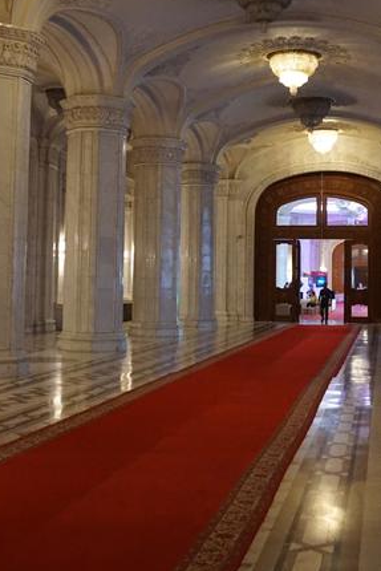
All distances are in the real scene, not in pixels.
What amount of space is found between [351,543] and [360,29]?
365 inches

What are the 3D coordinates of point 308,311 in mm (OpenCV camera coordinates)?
(3913, 820, 28636)

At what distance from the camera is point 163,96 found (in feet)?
49.5

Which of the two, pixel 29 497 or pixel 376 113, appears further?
pixel 376 113

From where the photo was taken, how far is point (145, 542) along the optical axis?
3.50 metres

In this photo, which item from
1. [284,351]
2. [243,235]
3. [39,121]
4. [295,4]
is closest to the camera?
[295,4]

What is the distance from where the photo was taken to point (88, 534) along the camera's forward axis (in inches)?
142

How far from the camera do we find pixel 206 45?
12.9 meters

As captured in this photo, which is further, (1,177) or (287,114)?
(287,114)

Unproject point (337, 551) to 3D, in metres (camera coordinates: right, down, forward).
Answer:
(0.58, 1.05, 3.50)

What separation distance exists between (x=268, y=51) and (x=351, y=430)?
28.2 ft

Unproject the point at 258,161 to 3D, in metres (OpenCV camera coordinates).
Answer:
(1.87, -3.44, 23.53)

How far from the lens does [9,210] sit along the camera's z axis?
29.4 feet

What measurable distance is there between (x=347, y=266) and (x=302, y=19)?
528 inches

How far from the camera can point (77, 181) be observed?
12154 mm

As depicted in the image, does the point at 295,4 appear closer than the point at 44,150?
Yes

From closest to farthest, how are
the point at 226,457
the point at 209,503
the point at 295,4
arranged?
1. the point at 209,503
2. the point at 226,457
3. the point at 295,4

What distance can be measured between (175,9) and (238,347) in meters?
5.38

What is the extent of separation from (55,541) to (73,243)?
8898mm

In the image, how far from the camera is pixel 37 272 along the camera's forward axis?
16.5 meters

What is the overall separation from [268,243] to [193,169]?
5586 millimetres

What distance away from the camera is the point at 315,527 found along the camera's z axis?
3.83 metres

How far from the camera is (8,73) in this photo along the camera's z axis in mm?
8869
